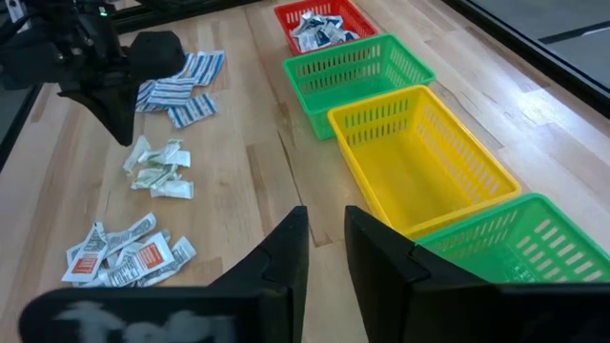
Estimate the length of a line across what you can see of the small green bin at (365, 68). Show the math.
Physical size ≈ 14.9 cm
Edge pixels: (300, 102), (408, 50)
Size in pixels = √((408 - 300)² + (102 - 50)²) = 120 px
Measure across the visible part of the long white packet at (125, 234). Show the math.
Physical size ≈ 5.2 cm
Edge pixels: (108, 244), (155, 219)
Size in pixels = √((155 - 108)² + (244 - 219)²) = 53 px
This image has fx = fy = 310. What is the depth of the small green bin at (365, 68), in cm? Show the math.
Depth = focal length × physical size / size in pixels = 310 × 14.9 / 120 = 38.5 cm
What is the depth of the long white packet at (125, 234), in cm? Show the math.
Depth = focal length × physical size / size in pixels = 310 × 5.2 / 53 = 30.4 cm
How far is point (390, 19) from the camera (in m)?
0.540
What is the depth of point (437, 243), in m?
0.229
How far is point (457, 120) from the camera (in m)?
0.292
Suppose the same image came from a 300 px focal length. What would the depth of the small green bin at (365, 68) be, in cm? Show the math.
Depth = focal length × physical size / size in pixels = 300 × 14.9 / 120 = 37.2 cm
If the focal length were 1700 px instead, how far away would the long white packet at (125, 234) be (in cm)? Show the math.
Depth = focal length × physical size / size in pixels = 1700 × 5.2 / 53 = 166.8 cm
